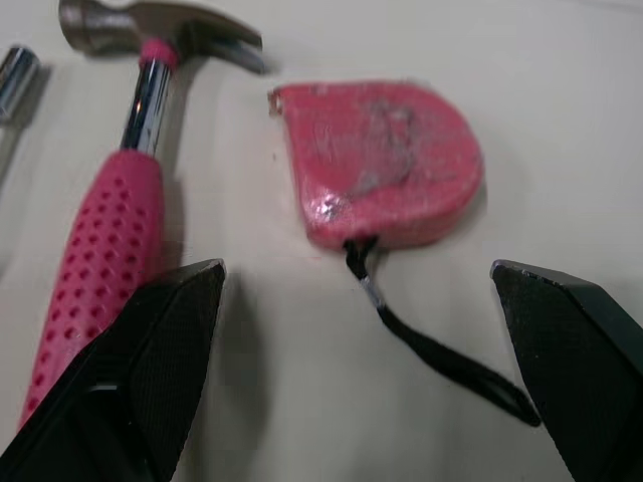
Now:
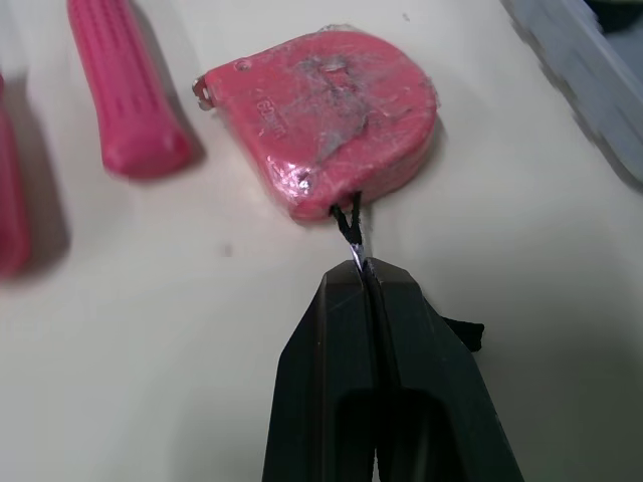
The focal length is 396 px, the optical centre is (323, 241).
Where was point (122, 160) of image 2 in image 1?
moved
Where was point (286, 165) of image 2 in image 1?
moved
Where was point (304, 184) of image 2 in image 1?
moved
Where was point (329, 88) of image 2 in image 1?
moved
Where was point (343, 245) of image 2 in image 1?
moved
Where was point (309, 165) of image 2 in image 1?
moved
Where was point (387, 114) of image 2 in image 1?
moved
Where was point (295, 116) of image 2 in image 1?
moved
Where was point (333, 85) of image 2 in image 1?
moved
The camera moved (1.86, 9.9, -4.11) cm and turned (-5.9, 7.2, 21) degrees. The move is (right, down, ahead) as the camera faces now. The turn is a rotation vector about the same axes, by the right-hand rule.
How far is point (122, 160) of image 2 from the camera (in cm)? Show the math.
Same point in image 1: it moved, so can't triangulate
Depth by eye: about 10.4 cm
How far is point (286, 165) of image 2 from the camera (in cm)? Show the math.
Same point in image 1: it moved, so can't triangulate
Depth by eye: about 10.1 cm
